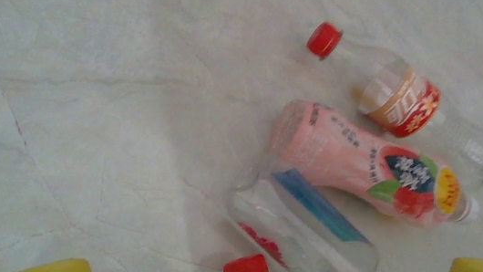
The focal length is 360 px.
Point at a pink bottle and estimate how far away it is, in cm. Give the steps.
Pixel: (409, 185)
Endpoints: (362, 198), (389, 141)
Apparent span = √((389 − 362)² + (198 − 141)²) = 63 px
True span ≈ 5.2 cm
Depth = focal length × true span / apparent span = 360 × 5.2 / 63 = 29.7 cm
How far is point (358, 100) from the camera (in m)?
0.350
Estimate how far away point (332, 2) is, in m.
0.387
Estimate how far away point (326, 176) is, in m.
0.271
